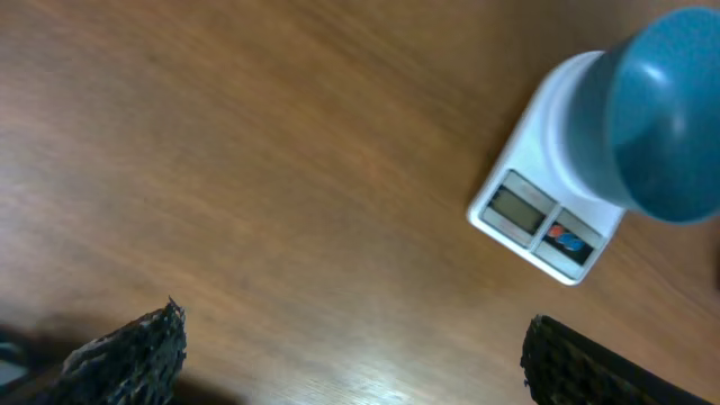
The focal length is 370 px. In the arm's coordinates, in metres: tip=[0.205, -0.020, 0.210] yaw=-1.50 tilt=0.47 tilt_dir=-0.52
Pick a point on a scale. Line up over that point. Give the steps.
Scale: at (536, 208)
Where the gripper would land: (286, 223)
Offset right in the picture ≈ 0.237 m
Offset up in the picture ≈ 0.012 m
Picture right, in the arm's axes = (cos(yaw), sin(yaw)) = (cos(-1.50), sin(-1.50)) = (0.071, -0.997)
Picture up, in the arm's axes = (-sin(yaw), cos(yaw)) = (0.997, 0.071)
Move = offset right · picture right + offset up · picture up = 0.237 · (0.071, -0.997) + 0.012 · (0.997, 0.071) = (0.029, -0.235) m
Target = tip + move = (0.205, -0.020) + (0.029, -0.235) = (0.234, -0.255) m
Length of the move = √(0.029² + (-0.235)²) = 0.237 m
Already lined up (within 0.02 m)? 0.237 ≥ 0.02, so no
